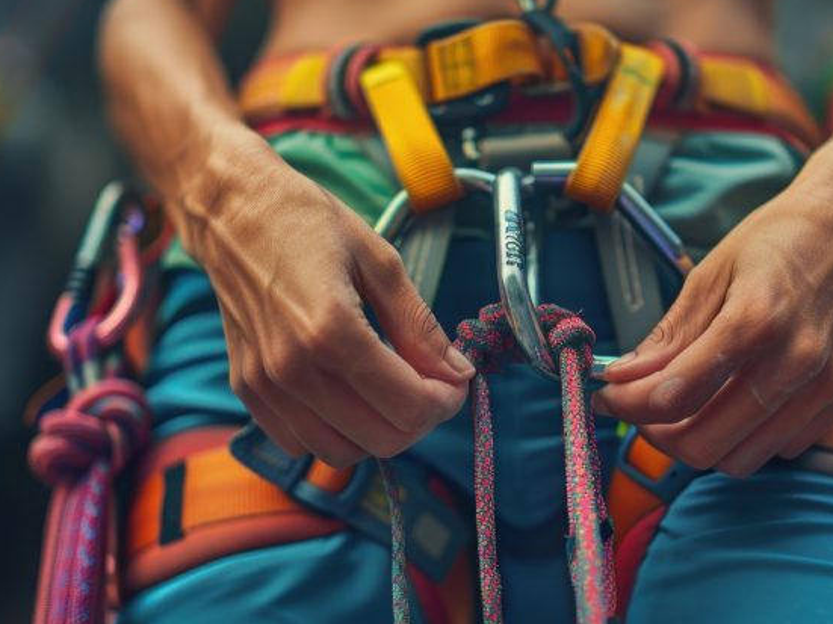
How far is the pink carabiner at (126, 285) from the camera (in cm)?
86.7
